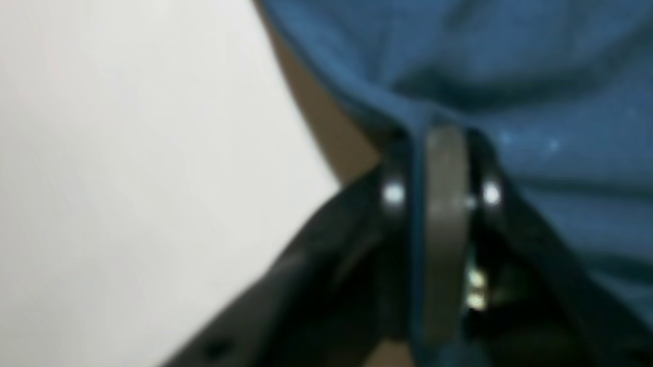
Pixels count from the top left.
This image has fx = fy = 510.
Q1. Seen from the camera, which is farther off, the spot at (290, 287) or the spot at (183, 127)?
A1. spot at (183, 127)

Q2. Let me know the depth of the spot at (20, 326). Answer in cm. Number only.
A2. 15.0

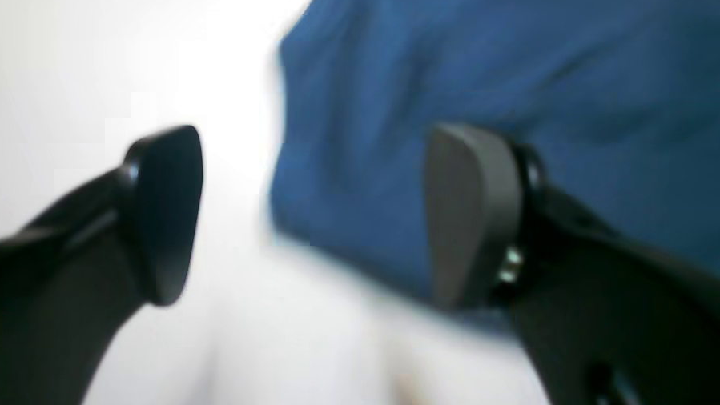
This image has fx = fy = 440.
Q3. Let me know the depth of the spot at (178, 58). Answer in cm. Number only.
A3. 25.4

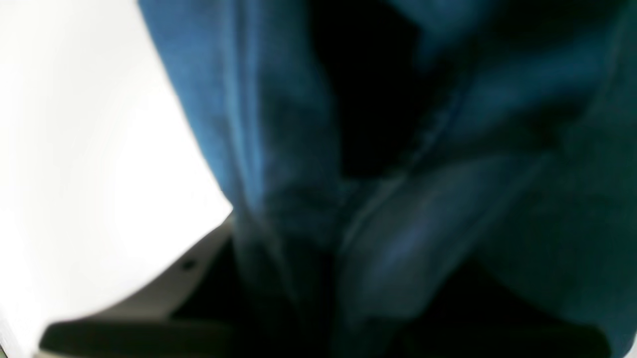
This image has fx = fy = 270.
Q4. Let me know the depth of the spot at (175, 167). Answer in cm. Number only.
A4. 12.7

